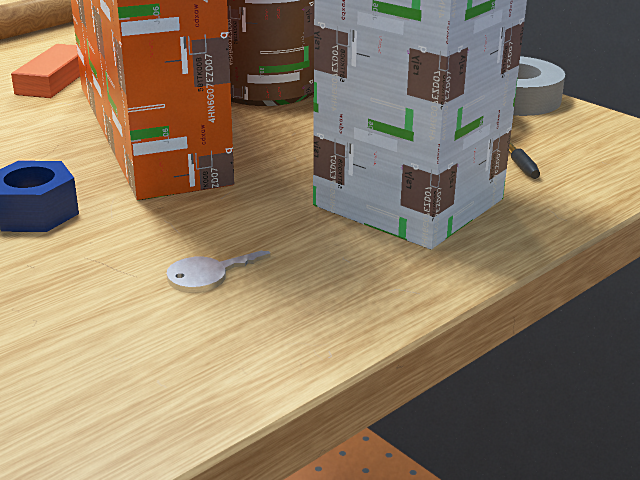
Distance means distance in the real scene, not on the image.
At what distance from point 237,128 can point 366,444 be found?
3.193 feet

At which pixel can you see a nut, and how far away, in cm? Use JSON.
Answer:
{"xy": [38, 200], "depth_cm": 44.0}

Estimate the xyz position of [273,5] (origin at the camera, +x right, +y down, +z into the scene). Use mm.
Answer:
(-28, -142, 560)

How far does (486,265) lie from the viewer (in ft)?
1.394

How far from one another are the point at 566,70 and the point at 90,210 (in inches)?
26.03

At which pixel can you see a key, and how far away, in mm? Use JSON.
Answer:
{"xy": [206, 271], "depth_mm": 412}

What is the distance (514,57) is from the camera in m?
0.441

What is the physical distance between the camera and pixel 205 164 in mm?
483

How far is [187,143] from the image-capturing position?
47.3 centimetres

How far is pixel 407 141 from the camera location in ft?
1.378

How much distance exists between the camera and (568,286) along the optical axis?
0.445 meters

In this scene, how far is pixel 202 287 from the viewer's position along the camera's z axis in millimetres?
402

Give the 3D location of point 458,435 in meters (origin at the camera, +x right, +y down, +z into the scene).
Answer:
(0.197, 0.279, 1.318)

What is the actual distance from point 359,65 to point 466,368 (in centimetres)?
89.4

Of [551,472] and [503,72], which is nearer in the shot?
[503,72]

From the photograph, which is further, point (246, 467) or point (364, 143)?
point (364, 143)

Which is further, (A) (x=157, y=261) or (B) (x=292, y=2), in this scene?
(B) (x=292, y=2)

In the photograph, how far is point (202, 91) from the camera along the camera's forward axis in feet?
1.520

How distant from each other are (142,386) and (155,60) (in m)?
0.174
